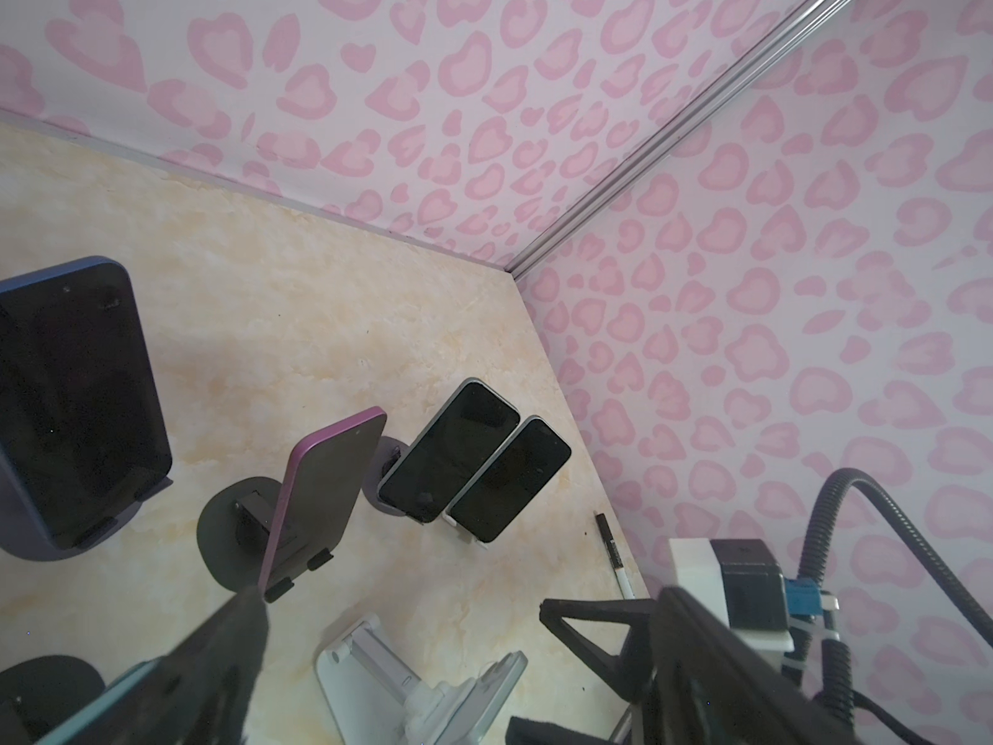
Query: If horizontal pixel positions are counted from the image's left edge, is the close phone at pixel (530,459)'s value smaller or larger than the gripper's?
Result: larger
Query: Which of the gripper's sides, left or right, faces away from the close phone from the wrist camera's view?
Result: left
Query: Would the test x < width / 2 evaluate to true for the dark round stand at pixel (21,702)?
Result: yes
